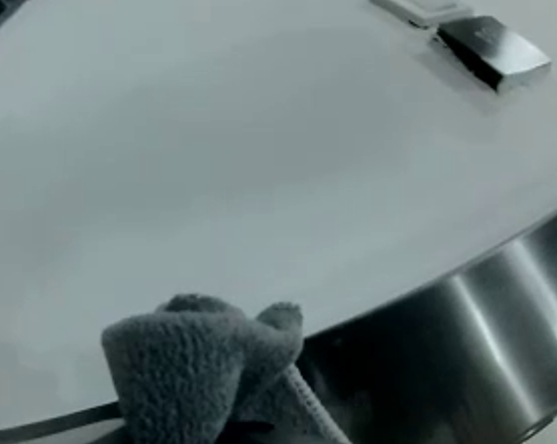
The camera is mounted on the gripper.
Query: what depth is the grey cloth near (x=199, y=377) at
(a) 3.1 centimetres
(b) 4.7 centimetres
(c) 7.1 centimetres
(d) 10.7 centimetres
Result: (c) 7.1 centimetres
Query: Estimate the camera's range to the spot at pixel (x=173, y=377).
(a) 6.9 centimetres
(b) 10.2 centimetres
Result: (a) 6.9 centimetres
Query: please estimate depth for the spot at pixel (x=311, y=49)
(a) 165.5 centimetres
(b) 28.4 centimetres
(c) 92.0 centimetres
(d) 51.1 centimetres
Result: (b) 28.4 centimetres
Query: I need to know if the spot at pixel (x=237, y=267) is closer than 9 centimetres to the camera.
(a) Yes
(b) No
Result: (b) No
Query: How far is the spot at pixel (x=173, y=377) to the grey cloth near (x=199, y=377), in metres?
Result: 0.007 metres
